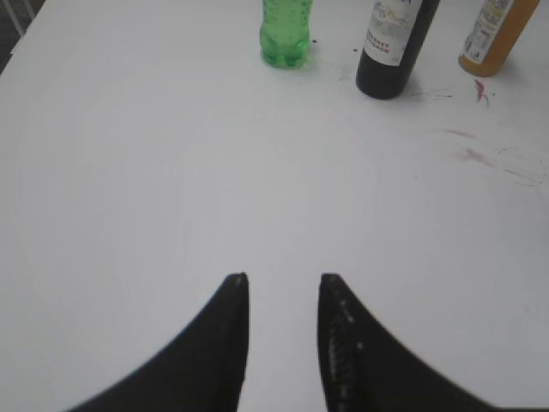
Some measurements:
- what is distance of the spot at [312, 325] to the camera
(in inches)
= 12.3
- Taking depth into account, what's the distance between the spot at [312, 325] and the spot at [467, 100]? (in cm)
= 34.5
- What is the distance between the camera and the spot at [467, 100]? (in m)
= 0.502
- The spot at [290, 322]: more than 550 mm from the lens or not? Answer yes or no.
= no
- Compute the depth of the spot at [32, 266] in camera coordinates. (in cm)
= 32.6
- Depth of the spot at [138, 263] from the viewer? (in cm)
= 33.4
